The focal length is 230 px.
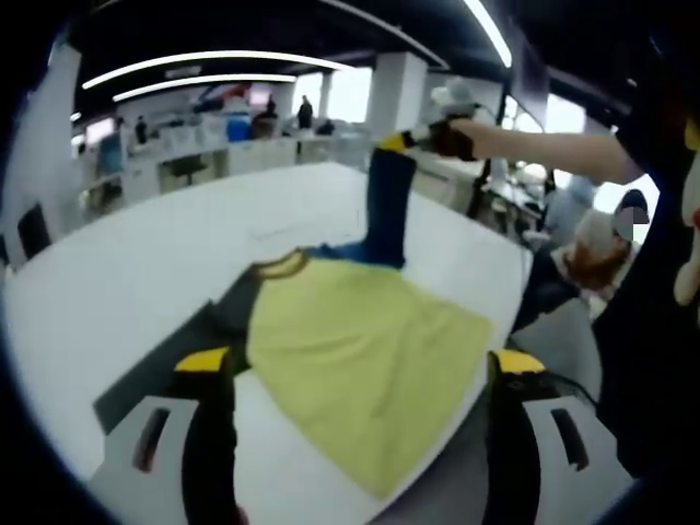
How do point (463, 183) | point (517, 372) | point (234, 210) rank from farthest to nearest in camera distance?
point (463, 183)
point (234, 210)
point (517, 372)

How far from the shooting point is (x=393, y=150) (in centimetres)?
38.4

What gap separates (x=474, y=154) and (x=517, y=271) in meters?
0.438

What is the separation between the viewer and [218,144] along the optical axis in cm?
185.2

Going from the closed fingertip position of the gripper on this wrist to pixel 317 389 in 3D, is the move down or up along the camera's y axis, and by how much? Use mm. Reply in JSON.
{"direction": "down", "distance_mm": 125}

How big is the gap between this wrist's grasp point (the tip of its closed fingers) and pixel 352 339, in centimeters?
23.6

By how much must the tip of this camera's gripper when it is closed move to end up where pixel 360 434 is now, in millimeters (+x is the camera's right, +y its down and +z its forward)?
(5, 165, 97)

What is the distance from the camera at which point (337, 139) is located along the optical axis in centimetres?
231.3

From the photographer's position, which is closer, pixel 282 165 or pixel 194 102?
pixel 282 165

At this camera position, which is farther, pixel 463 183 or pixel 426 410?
pixel 463 183

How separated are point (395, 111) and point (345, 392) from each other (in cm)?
467.3

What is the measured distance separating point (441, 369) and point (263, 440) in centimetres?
27.4

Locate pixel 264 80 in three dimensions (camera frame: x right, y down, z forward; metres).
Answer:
(-2.732, -5.083, 4.880)

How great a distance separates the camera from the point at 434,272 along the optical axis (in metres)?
0.529

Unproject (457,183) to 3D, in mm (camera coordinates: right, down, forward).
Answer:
(1046, -772, 2217)

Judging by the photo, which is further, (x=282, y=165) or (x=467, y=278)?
(x=282, y=165)

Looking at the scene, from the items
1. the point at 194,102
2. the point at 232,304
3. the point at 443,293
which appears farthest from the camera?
the point at 194,102

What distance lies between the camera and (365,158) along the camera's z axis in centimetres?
257.2

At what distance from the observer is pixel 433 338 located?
0.364 metres

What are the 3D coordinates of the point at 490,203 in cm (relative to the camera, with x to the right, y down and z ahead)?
(140.1, -55.6, 214.7)

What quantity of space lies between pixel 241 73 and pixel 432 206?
6.865 m

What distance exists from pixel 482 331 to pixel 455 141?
350mm

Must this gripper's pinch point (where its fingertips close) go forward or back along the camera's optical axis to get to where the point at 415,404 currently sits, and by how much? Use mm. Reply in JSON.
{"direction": "forward", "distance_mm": 139}

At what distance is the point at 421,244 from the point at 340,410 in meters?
0.493

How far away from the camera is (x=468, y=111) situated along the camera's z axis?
302 mm

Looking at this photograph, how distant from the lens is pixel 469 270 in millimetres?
556

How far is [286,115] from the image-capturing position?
5.185 meters
